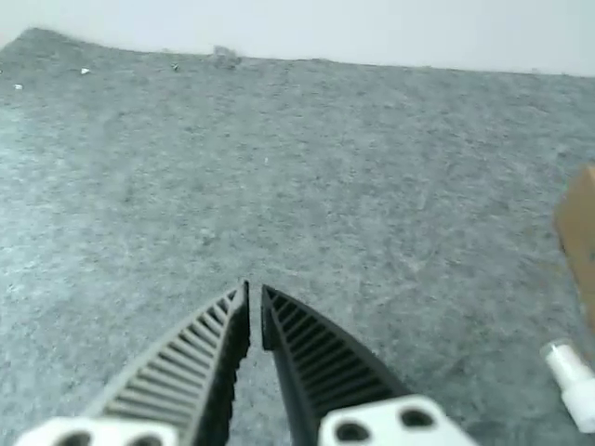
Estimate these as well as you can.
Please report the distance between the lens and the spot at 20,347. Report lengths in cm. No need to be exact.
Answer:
approximately 23 cm
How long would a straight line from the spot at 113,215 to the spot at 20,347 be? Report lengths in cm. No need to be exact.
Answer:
approximately 9 cm
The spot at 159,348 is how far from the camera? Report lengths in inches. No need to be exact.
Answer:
approximately 4 in
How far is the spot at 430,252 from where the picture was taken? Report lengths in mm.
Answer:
approximately 248 mm
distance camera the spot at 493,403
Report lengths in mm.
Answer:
approximately 202 mm
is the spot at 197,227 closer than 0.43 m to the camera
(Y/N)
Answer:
Y
